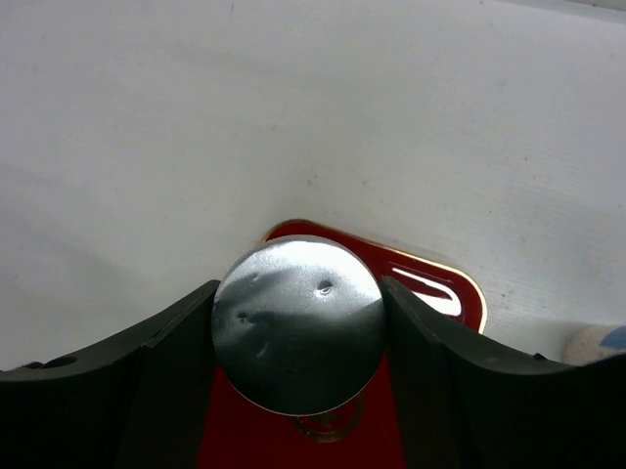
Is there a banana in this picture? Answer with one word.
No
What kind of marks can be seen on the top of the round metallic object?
Its shiny top has a few small dents or smudges.
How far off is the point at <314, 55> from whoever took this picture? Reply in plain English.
Depth: 34 cm.
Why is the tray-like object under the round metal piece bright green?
It isn't green; the object beneath the round metal piece is red.
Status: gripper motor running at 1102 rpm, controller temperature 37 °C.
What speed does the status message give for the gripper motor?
1102 rpm
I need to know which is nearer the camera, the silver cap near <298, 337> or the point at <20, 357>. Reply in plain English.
The silver cap near <298, 337> is closer to the camera.
